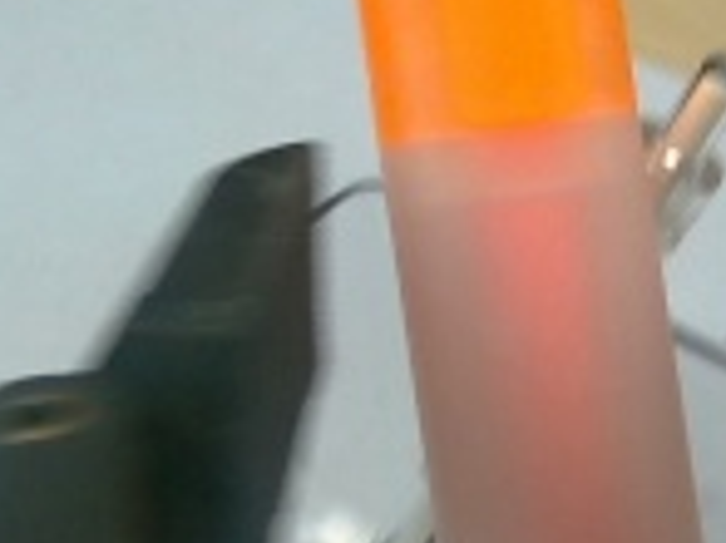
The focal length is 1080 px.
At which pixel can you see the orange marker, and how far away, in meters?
(525, 293), 0.087 meters

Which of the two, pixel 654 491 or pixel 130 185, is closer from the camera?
pixel 654 491

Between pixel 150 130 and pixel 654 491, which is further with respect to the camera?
pixel 150 130

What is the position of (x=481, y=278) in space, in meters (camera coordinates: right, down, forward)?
(0.010, 0.000, 0.088)

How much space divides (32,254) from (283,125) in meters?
0.080

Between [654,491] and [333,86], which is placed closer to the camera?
[654,491]

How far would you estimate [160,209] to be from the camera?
30.2 centimetres

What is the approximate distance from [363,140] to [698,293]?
0.107m

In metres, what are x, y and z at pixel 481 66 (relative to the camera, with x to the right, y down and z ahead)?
(0.010, -0.017, 0.088)

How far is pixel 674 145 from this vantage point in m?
0.096

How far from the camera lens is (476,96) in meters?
0.088

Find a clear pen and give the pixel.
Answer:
[688, 120]

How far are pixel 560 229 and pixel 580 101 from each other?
0.011 m

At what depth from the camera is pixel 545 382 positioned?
0.087 m

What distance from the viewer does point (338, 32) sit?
0.354m

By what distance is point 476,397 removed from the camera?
0.292ft

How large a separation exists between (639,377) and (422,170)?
0.025 metres

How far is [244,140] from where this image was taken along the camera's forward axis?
31.8 cm

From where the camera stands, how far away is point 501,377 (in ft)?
0.289
